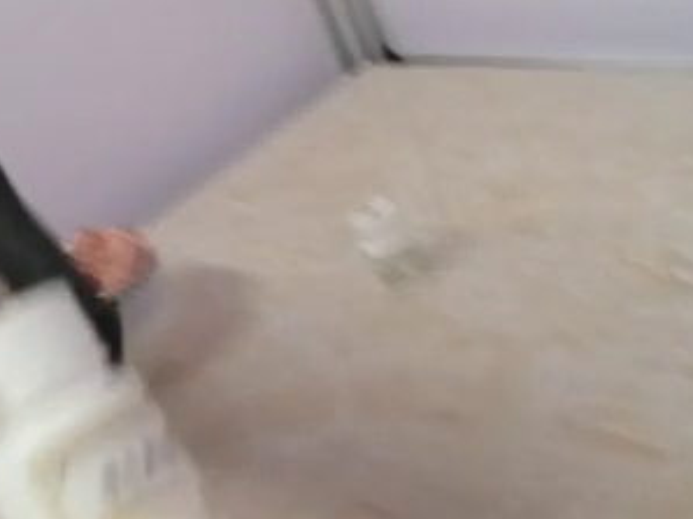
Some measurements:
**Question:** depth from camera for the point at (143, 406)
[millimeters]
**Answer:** 195 millimeters

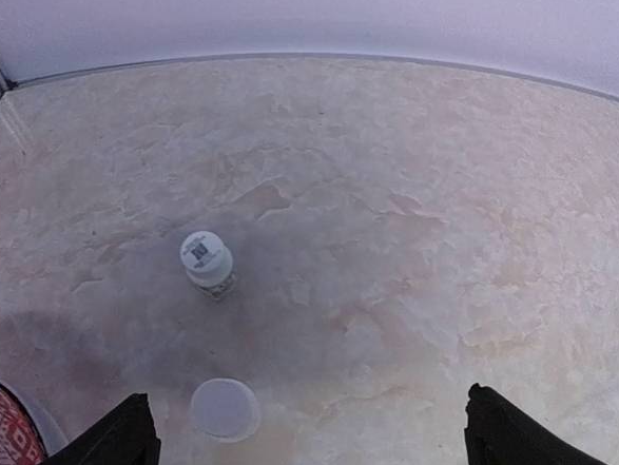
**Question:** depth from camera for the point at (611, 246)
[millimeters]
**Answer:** 294 millimeters

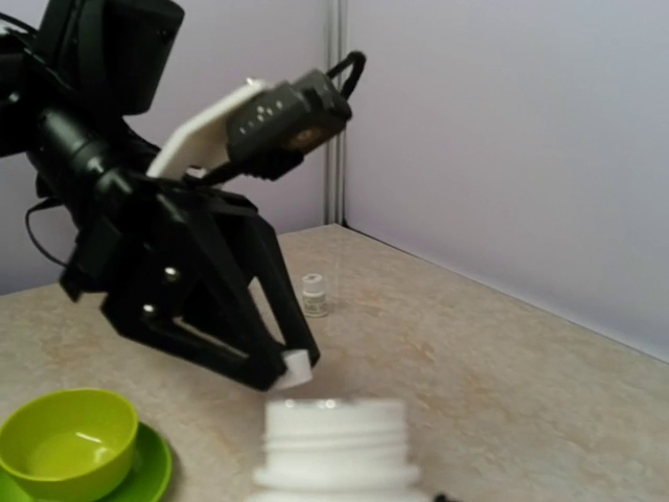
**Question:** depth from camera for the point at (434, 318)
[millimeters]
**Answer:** 681 millimeters

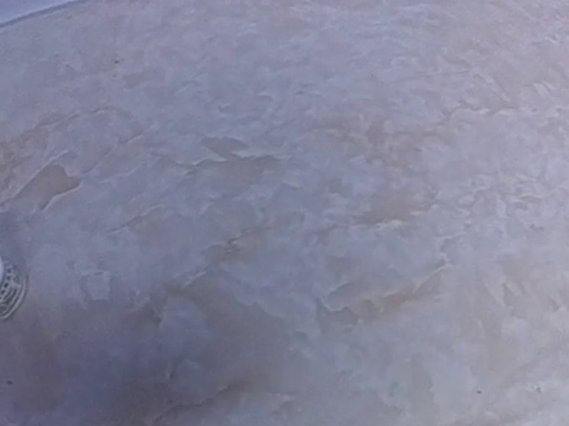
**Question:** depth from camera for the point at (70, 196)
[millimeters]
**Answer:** 275 millimeters

